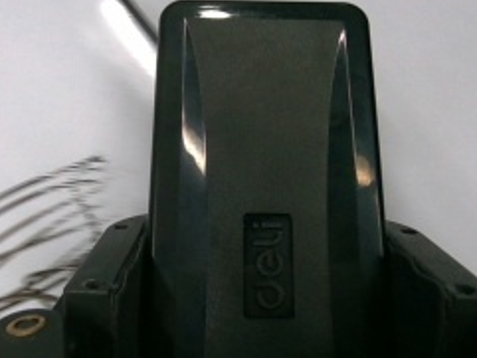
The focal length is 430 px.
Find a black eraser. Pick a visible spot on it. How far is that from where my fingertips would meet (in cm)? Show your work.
Where the fingertips would meet: pixel (248, 248), depth: about 11.2 cm
Black eraser: pixel (262, 224), depth: about 7.8 cm
Forward = object depth - fingertip depth = 7.8 - 11.2 = -3.4 cm
Right of the fingertips: about 0.0 cm
Down from the fingertips: about -0.7 cm
Total distance = sqrt(forward^2 + right^2 + down^2) = sqrt((-3.4)^2 + 0.0^2 + (-0.7)^2) = 3.5 cm
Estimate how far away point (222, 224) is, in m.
0.08
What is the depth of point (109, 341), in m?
0.06
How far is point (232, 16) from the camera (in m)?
0.09
